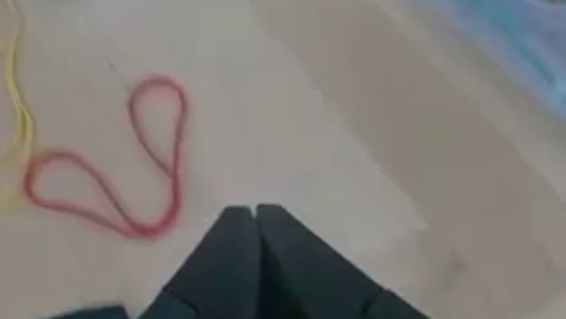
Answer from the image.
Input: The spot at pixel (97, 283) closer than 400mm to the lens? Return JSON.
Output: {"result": true}
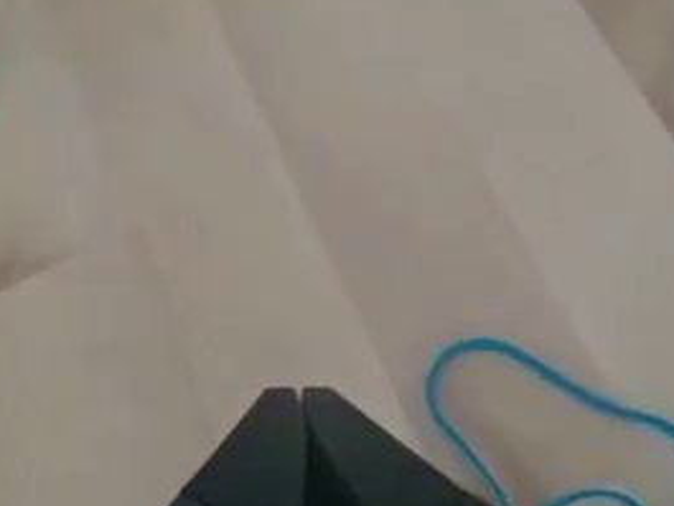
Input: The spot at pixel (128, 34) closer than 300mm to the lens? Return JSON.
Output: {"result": true}
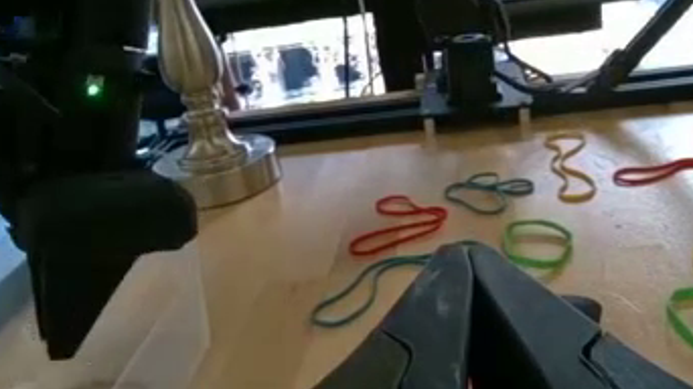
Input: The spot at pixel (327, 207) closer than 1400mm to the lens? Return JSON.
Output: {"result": true}
